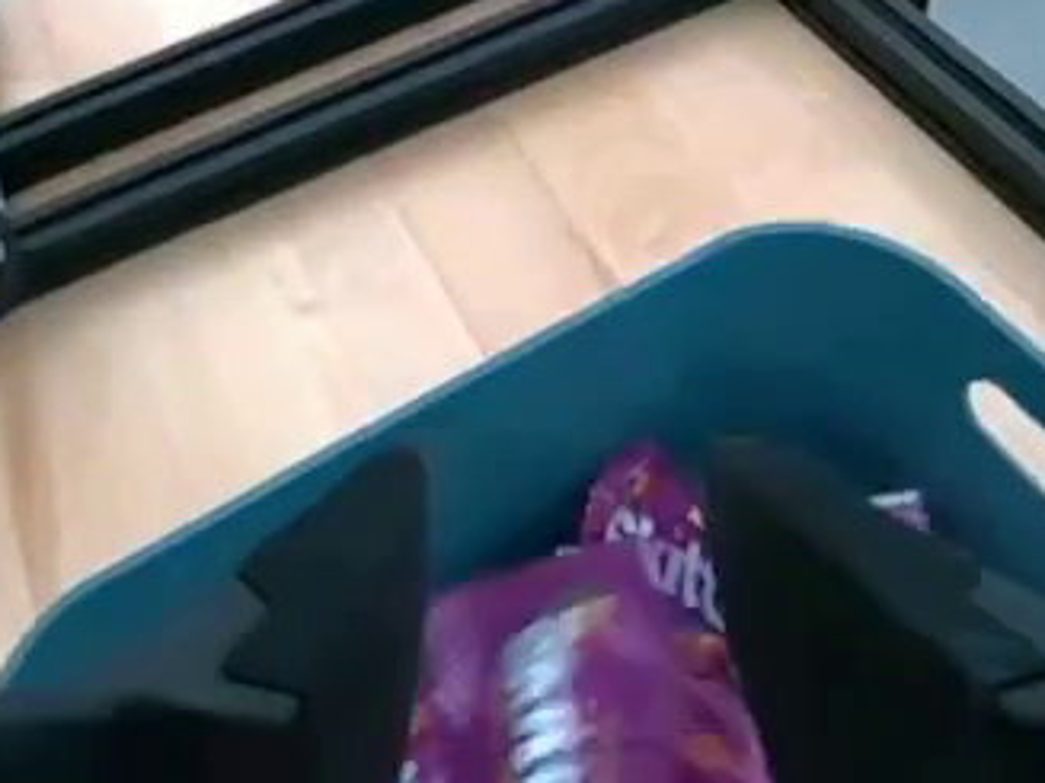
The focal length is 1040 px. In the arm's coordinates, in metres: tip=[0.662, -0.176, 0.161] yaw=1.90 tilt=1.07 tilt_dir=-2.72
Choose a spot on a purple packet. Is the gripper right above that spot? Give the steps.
Purple packet: at (608, 768)
Spot straight below the gripper: (632, 773)
Offset right in the picture: about -0.005 m
Offset up in the picture: about 0.002 m
Picture right, in the arm's axes = (cos(yaw), sin(yaw)) = (cos(1.90), sin(1.90)) = (-0.323, 0.946)
Picture up, in the arm's axes = (-sin(yaw), cos(yaw)) = (-0.946, -0.323)
Move = offset right * picture right + offset up * picture up = -0.005 * (-0.323, 0.946) + 0.002 * (-0.946, -0.323) = (0.000, -0.005) m
New position = tip + move = (0.662, -0.176) + (0.000, -0.005) = (0.662, -0.181) m
Length of the move = sqrt(0.000^2 + (-0.005)^2) = 0.005 m
Lined up (within 0.02 m)? 0.005 < 0.02, so yes
